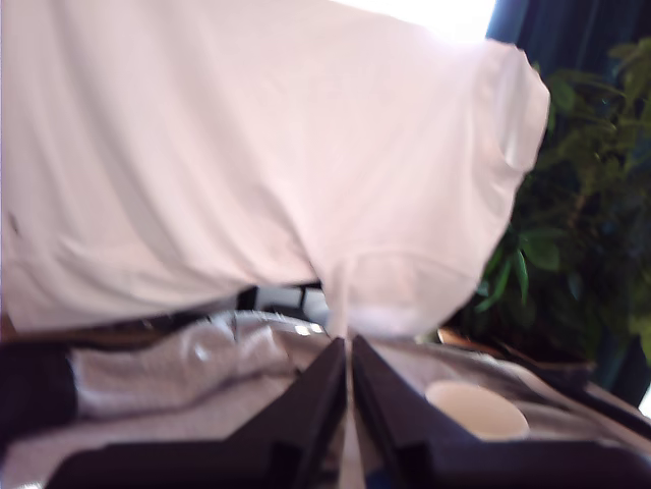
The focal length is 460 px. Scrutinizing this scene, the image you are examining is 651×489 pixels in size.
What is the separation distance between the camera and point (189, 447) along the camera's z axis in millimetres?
58

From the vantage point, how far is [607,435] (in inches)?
19.39

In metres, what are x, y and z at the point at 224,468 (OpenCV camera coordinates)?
(-0.012, 0.026, 0.054)

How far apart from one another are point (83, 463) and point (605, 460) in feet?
0.202

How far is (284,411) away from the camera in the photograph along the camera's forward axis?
89mm

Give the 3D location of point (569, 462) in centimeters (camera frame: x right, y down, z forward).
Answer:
(2.8, 2.5, 5.3)

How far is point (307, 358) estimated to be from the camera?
563 mm

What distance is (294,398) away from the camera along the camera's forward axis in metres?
0.094

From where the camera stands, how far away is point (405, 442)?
0.074 m

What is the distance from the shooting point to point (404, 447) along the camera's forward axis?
72 mm

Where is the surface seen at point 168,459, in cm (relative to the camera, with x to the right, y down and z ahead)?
(-1.9, 2.6, 5.6)

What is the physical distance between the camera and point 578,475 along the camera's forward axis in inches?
2.02

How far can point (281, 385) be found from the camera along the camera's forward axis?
500mm
